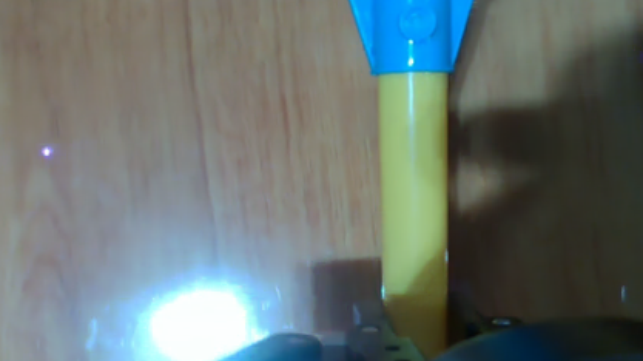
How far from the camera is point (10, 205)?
29.0 cm

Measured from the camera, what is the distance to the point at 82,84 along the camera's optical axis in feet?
0.969

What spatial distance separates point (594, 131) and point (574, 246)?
0.048 metres

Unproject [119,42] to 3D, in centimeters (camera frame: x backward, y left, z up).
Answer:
(-29.7, 8.7, 5.9)

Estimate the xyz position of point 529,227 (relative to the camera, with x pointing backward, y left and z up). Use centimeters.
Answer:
(-29.1, -8.6, -1.9)

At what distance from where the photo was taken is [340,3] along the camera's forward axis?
11.81 inches

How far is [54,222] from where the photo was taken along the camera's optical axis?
0.290 m

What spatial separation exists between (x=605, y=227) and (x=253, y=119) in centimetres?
15.2

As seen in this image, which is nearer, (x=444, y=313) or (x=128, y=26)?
(x=444, y=313)

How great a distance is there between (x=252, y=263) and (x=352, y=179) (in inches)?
2.14

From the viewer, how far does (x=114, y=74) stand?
296 millimetres

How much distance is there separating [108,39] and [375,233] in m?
0.141

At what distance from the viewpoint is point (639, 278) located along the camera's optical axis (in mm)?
289

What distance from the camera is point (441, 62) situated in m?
0.175

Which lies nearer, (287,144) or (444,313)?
(444,313)

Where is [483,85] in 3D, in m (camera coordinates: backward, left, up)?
(-0.297, -0.068, 0.040)

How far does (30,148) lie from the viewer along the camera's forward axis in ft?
0.959

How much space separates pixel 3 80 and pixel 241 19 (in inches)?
4.14

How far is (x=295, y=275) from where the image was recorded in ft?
0.946

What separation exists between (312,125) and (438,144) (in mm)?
122

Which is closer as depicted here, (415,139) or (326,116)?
(415,139)
